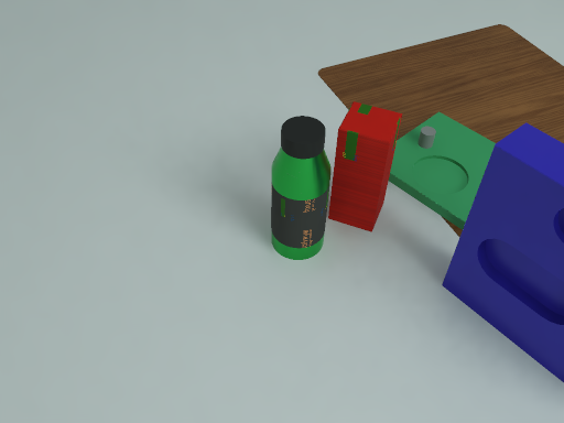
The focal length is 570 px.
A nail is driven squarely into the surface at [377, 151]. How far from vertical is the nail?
90°
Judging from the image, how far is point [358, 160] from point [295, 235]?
0.07 metres
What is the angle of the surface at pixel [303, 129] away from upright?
90°
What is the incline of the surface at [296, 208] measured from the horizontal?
90°
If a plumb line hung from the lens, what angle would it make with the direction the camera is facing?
43°
